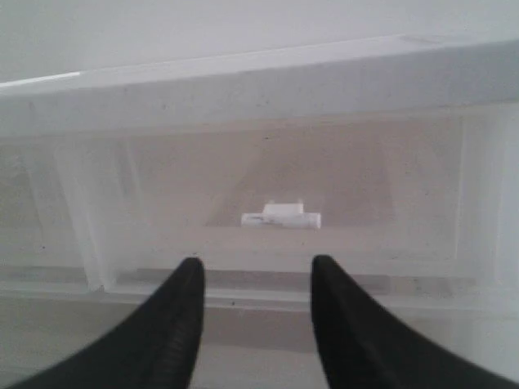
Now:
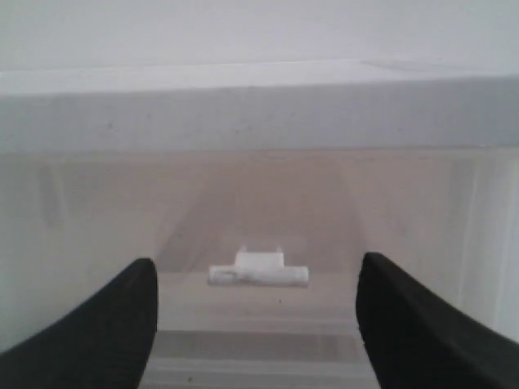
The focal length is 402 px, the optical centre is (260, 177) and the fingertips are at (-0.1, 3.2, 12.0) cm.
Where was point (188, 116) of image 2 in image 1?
[220, 95]
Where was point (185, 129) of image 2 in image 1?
[219, 105]
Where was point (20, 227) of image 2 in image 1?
[104, 187]
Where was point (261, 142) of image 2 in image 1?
[277, 112]
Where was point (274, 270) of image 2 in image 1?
[293, 216]
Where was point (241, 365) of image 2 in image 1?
[275, 296]
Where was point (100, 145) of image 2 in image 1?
[157, 121]
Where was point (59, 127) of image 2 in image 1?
[127, 109]
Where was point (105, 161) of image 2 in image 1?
[162, 134]
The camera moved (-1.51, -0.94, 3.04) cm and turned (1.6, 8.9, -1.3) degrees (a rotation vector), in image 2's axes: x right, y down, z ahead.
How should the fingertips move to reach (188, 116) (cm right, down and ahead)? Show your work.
Match in image 1: (220, 95)
Lens distortion: small
With the camera's turn undone = (220, 95) rotated by (-1.6, -8.9, 1.3) degrees = (158, 103)
Shift in x = 158 − 188 = -30 px
Pixels from centre = 158 − 260 = -102 px
Depth = (focal length × move right − pixels from centre × move ahead) ÷ shift = (402 × (-1.51) − (-102) × 3.04) ÷ (-30) = (-607.02 − (-310.08)) ÷ (-30) = -296.94 ÷ (-30) = 9.9 cm
Right of the camera = (x − centre x) × depth ÷ focal length = (188 − 260) × 9.9 ÷ 402 = -1.8 cm
Down from the camera = (y − centre y) × depth ÷ focal length = (116 − 177) × 9.9 ÷ 402 = -1.5 cm
Offset = (right, down, depth) − fingertips = (-1.8, -1.5, 9.9) − (-0.1, 3.2, 12.0) = (-1.7, -4.7, -2.1) cm
Between the fingers? no
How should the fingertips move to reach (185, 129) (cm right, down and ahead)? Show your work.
Match in image 1: (219, 105)
Lens distortion: small
With the camera's turn undone = (219, 105) rotated by (-1.6, -8.9, 1.3) degrees = (156, 113)
Shift in x = 156 − 185 = -29 px
Pixels from centre = 156 − 260 = -104 px
Depth = (focal length × move right − pixels from centre × move ahead) ÷ shift = (402 × (-1.51) − (-104) × 3.04) ÷ (-29) = (-607.02 − (-316.16)) ÷ (-29) = -290.86 ÷ (-29) = 10.0 cm
Right of the camera = (x − centre x) × depth ÷ focal length = (185 − 260) × 10.0 ÷ 402 = -1.9 cm
Down from the camera = (y − centre y) × depth ÷ focal length = (129 − 177) × 10.0 ÷ 402 = -1.2 cm
Offset = (right, down, depth) − fingertips = (-1.9, -1.2, 10.0) − (-0.1, 3.2, 12.0) = (-1.8, -4.4, -2.0) cm
Between the fingers? no
